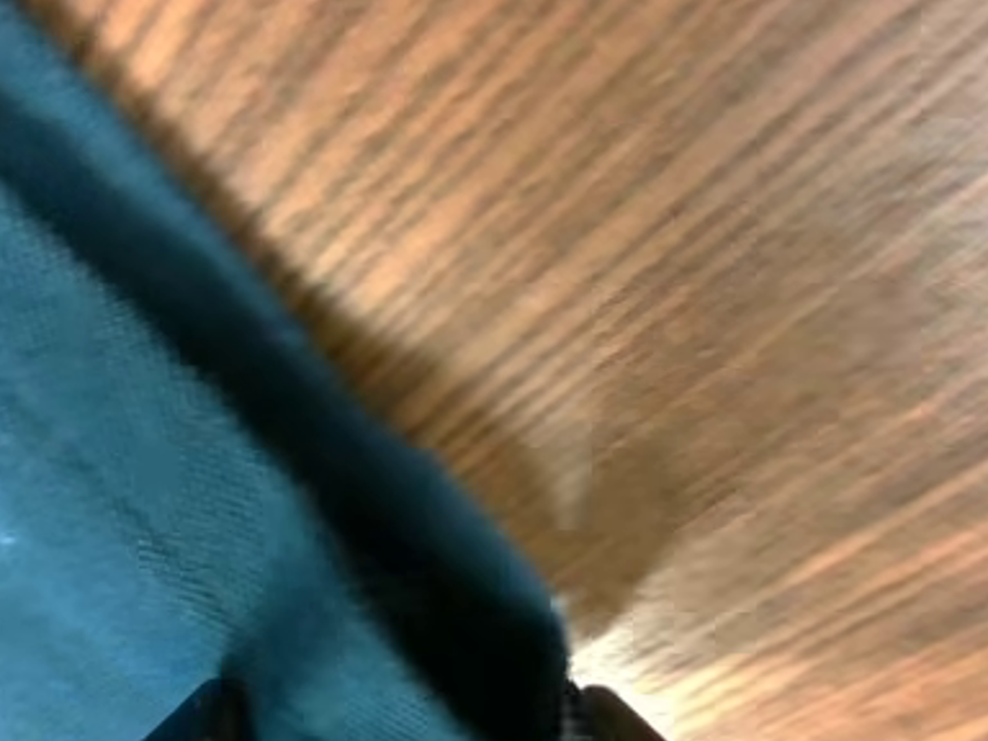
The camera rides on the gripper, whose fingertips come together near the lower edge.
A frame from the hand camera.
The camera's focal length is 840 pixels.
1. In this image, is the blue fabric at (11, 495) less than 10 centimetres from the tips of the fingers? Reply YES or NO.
YES
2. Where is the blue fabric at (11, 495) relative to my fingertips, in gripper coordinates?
left: 4.7 centimetres, then up: 2.3 centimetres, then forward: 1.1 centimetres
